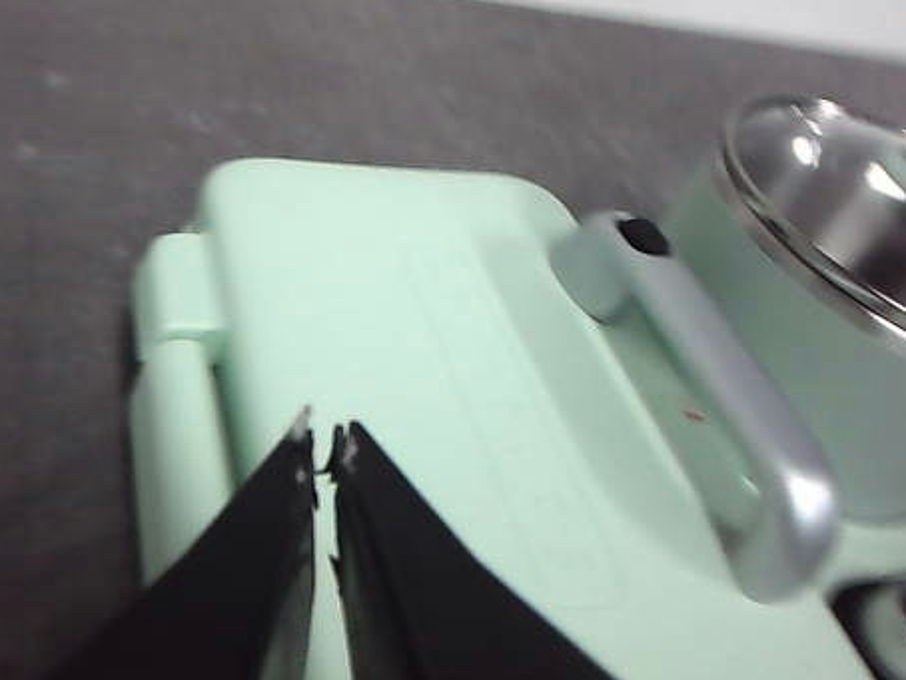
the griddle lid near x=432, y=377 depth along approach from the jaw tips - 0.156 metres.
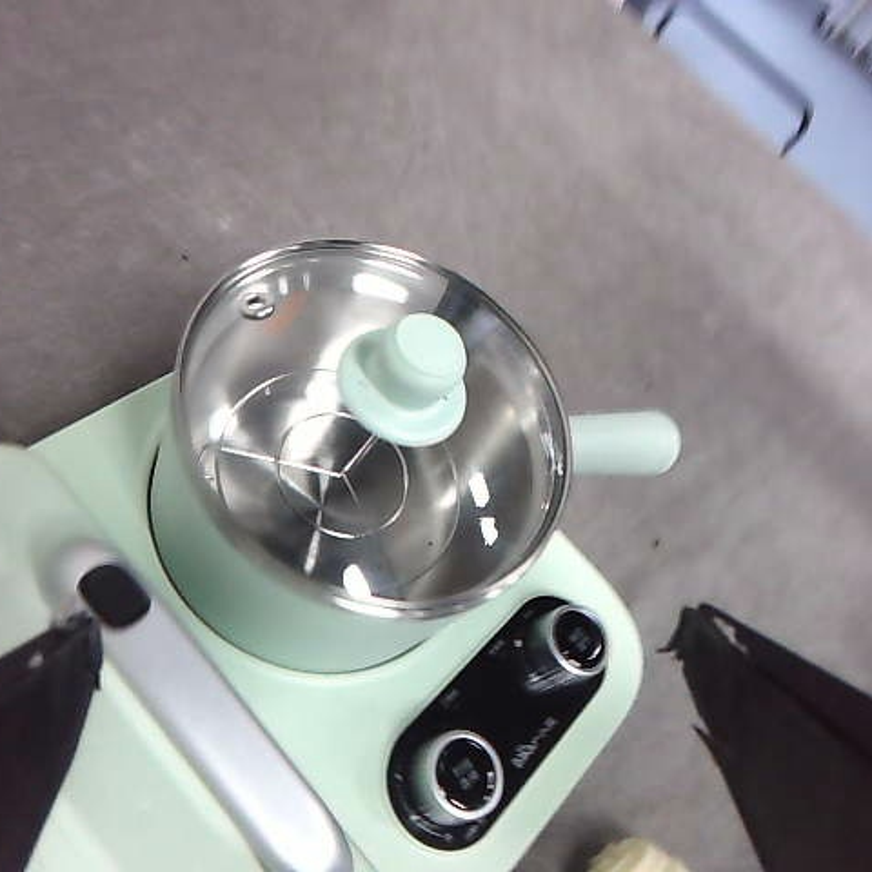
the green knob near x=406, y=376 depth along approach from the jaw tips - 0.162 metres.
